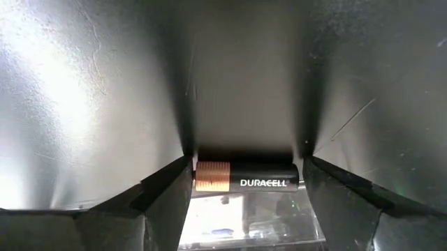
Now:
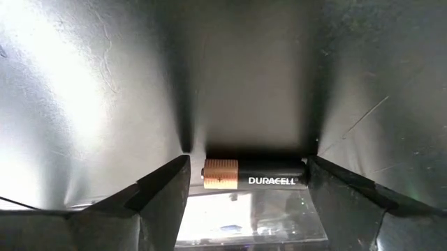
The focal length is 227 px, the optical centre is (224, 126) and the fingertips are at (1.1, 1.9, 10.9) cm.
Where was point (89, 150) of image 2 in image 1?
[77, 152]
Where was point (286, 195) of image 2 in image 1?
[276, 197]
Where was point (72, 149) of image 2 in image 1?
[59, 152]
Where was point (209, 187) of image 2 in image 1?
[201, 189]
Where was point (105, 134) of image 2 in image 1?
[94, 136]
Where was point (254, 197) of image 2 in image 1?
[246, 200]
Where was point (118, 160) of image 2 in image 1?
[108, 162]
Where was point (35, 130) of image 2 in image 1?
[19, 132]
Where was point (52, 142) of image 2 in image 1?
[38, 145]
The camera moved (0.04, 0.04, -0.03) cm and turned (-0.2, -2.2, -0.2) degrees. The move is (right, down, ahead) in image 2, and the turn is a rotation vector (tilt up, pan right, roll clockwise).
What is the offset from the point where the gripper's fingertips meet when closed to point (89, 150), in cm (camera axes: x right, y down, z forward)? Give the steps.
In image 1: (77, 152)
Lens distortion: small
With the camera's turn undone = (77, 152) rotated by (0.2, 2.2, 0.2) degrees = (89, 150)
Shift in x = 89 − 89 = 0 px, too small to triangulate
Estimated depth ≈ 10.9 cm
Right of the camera = (x − centre x) × depth ÷ focal length = (89 − 224) × 10.9 ÷ 227 = -6.5 cm
Down from the camera = (y − centre y) × depth ÷ focal length = (150 − 126) × 10.9 ÷ 227 = 1.2 cm
Offset = (right, down, depth) − fingertips = (-6.5, 1.2, 10.9) − (1.1, 1.9, 10.9) = (-7.6, -0.7, 0.0) cm
Is that point where the fingertips would close? no
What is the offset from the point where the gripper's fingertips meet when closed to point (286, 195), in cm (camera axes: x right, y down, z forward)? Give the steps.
In image 1: (276, 197)
Lens distortion: small
With the camera's turn undone = (276, 197) rotated by (0.2, 2.2, 0.2) degrees = (285, 197)
Shift in y = 197 − 195 = 2 px, too small to triangulate
Estimated depth ≈ 14.8 cm
Right of the camera = (x − centre x) × depth ÷ focal length = (286 − 224) × 14.8 ÷ 227 = 4.0 cm
Down from the camera = (y − centre y) × depth ÷ focal length = (195 − 126) × 14.8 ÷ 227 = 4.5 cm
Offset = (right, down, depth) − fingertips = (4.0, 4.5, 14.8) − (1.1, 1.9, 10.9) = (2.9, 2.6, 3.9) cm
Is that point where the fingertips would close? no
